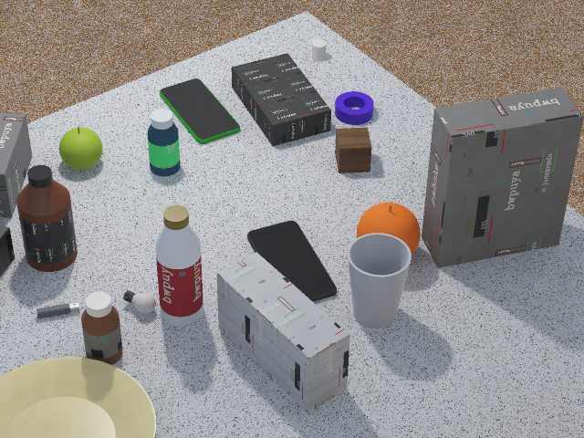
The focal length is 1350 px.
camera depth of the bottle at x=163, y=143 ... 6.1 ft
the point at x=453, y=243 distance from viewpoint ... 5.7 ft
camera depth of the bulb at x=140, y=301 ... 5.5 ft
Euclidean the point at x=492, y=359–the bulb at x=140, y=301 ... 1.4 ft
